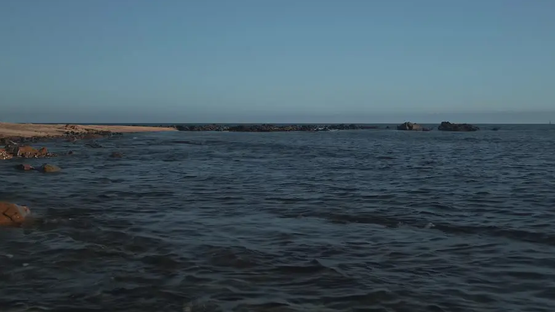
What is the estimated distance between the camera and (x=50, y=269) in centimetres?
892

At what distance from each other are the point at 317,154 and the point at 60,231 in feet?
107

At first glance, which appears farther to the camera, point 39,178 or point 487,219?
point 39,178

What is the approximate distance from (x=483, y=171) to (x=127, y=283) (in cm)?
2344

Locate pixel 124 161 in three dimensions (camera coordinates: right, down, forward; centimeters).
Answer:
(-1008, 35, 3296)

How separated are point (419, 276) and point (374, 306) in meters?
1.75

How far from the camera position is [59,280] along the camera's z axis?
830cm

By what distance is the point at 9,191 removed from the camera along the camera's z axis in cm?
1832

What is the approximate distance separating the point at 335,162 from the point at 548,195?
18125 millimetres

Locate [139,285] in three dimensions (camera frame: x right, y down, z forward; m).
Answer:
(-2.21, 2.08, 8.07)

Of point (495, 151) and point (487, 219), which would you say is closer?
point (487, 219)

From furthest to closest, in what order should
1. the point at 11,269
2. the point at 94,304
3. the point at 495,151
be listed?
the point at 495,151 → the point at 11,269 → the point at 94,304

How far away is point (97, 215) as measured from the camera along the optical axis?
46.3ft

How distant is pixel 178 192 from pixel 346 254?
10503mm

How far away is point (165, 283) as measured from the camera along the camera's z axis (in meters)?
8.14

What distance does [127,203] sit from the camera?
644 inches

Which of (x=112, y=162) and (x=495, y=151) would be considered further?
(x=495, y=151)

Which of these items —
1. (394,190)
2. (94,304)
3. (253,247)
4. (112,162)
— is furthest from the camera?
(112,162)

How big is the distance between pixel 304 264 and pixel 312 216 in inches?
188

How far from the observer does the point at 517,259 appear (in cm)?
929

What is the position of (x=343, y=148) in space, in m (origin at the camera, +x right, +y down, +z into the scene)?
(7.59, -0.91, 54.64)

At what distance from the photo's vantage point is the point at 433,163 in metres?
32.7

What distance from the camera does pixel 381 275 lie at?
28.0 ft
